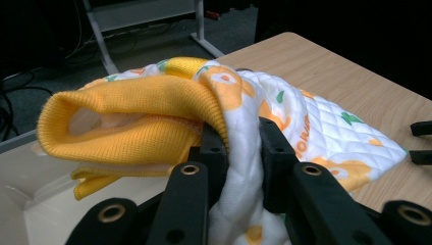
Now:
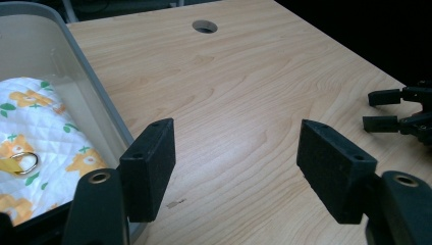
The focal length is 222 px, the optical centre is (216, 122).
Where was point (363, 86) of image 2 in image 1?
[403, 115]
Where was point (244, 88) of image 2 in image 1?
hidden
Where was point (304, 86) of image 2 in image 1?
hidden
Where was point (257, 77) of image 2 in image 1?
hidden
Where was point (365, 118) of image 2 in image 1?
[412, 152]
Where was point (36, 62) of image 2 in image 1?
hidden
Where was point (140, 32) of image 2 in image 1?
hidden
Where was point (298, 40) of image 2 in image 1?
[330, 75]
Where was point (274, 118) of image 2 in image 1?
hidden
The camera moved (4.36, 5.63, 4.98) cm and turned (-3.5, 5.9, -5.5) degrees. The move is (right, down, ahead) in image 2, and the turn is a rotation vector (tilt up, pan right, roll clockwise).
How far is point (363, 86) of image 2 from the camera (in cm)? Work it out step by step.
Same point in image 1: (403, 115)
Lens distortion: small
Without the rotation = (403, 115) rotated by (3.5, -5.9, 5.5) degrees = (368, 118)
Disparity in y = 118 - 86 = 32 px
Pixels from centre = 118 - 122 = -4 px
Depth = (focal length * move down - pixels from centre * move ahead) / disparity = (222 * 5.63 - (-4) * 4.98) / 32 = (1249.86 - (-19.92)) / 32 = 1269.78 / 32 = 39.7 cm
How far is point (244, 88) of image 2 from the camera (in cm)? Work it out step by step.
Same point in image 1: hidden, so can't triangulate
Estimated depth ~ 33.4 cm
